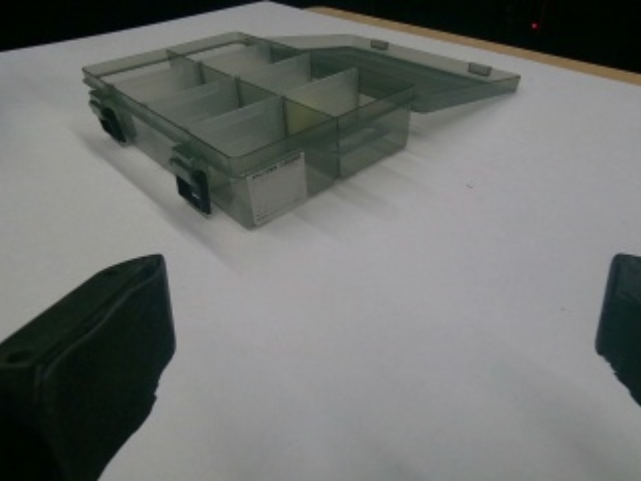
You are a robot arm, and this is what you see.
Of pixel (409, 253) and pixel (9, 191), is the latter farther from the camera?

yes

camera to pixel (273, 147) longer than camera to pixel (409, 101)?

no

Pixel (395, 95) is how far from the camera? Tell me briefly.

The camera sees pixel (395, 95) at a depth of 24.6 centimetres.

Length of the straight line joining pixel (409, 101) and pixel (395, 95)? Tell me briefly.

Taking depth into account, pixel (409, 101) and pixel (395, 95) are 1.5 centimetres apart.

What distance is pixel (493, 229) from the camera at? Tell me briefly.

In camera coordinates, pixel (493, 229) has a depth of 21.5 centimetres.

